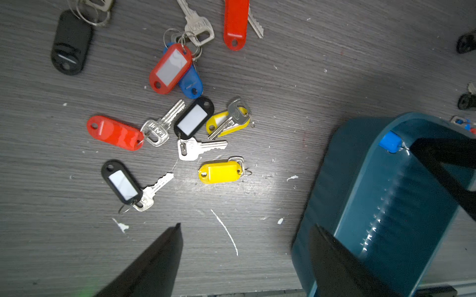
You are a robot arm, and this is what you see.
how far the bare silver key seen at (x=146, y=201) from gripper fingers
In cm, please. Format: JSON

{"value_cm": 13.6}

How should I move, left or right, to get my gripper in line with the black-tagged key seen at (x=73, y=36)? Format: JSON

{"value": "left"}

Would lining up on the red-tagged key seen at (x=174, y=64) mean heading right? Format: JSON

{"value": false}

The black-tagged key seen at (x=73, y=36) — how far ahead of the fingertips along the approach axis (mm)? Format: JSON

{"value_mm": 96}

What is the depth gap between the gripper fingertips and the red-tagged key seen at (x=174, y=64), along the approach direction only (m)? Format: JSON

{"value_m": 0.101}

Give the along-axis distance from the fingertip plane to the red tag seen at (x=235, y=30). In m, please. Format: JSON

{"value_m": 0.124}

